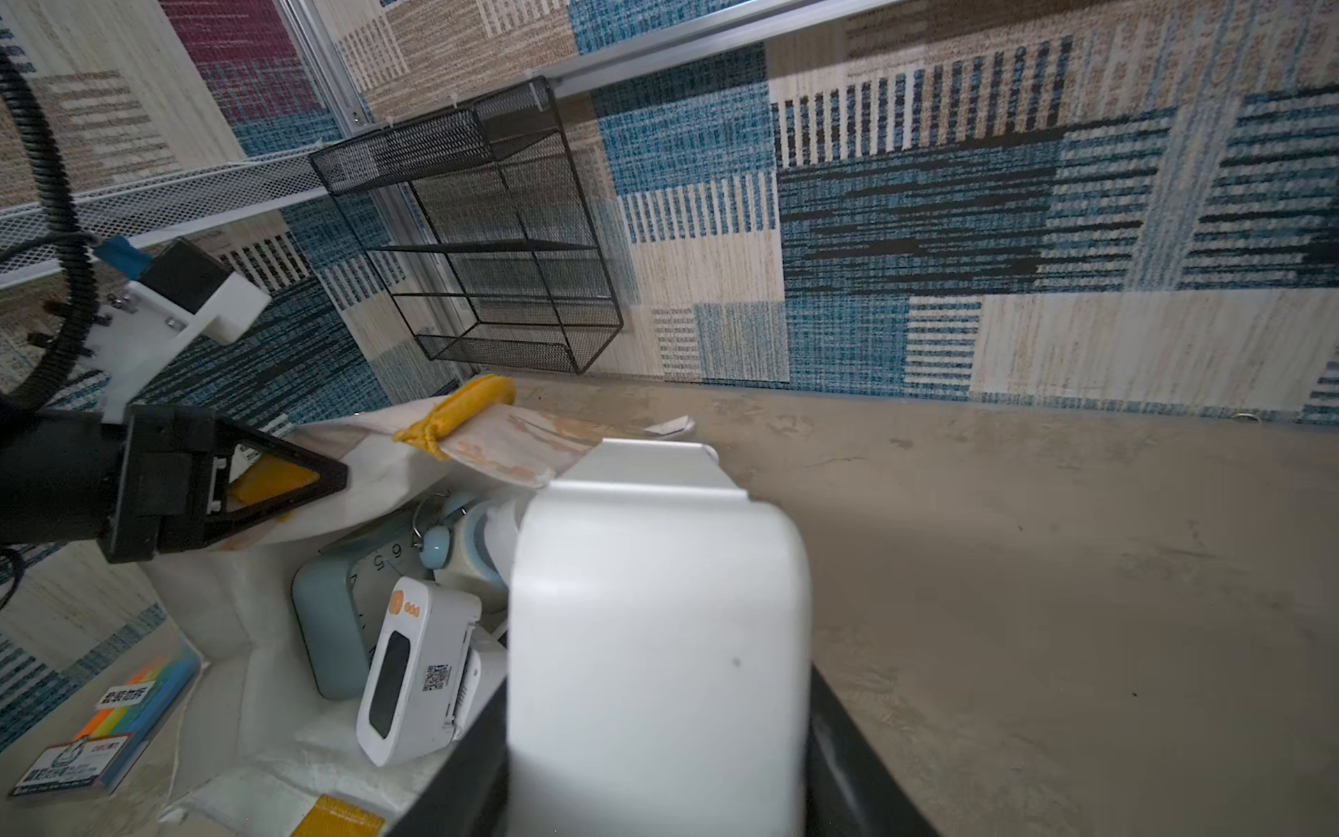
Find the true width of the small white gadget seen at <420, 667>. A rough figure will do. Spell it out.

six centimetres

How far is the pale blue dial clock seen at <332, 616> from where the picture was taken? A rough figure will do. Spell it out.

thirty-three centimetres

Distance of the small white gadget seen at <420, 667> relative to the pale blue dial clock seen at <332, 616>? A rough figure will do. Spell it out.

eight centimetres

